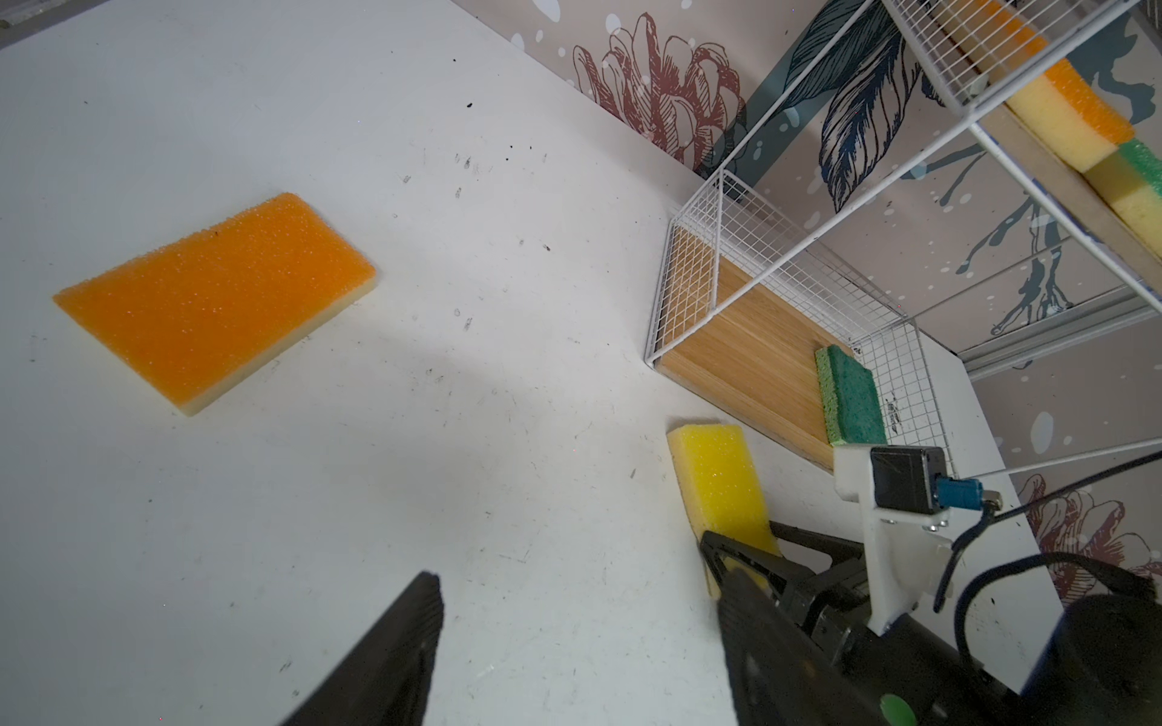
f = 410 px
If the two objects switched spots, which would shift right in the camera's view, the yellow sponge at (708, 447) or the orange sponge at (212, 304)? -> the orange sponge
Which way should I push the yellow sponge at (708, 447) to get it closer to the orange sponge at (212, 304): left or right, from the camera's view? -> left
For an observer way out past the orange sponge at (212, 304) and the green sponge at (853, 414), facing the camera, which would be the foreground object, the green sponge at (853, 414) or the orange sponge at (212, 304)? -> the green sponge
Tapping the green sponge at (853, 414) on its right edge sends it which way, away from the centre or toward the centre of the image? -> toward the centre
